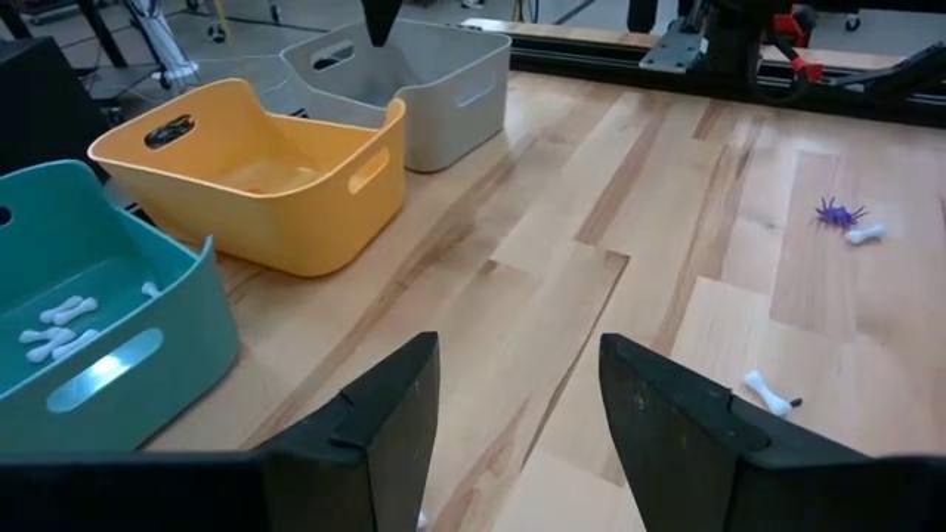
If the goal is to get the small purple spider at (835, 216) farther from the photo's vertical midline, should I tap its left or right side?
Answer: Left.
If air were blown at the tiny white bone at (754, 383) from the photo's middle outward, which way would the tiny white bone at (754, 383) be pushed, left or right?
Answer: Right.
